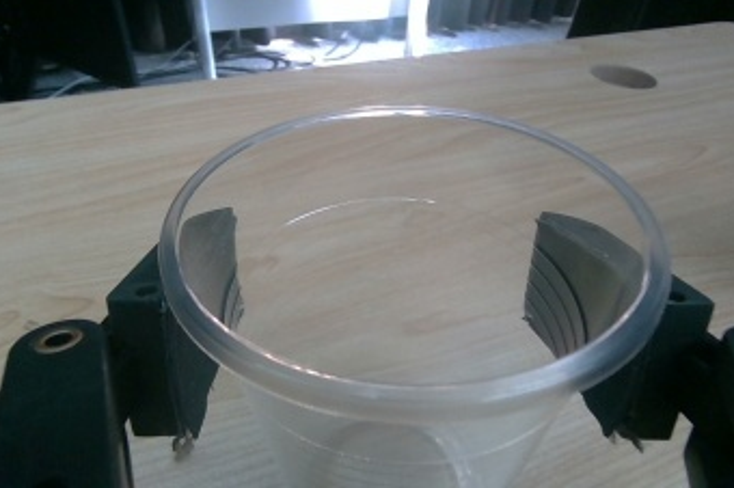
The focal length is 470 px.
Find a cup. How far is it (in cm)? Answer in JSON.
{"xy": [406, 212], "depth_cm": 15.0}
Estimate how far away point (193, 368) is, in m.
0.08
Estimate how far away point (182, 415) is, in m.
0.08
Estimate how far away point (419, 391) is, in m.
0.06
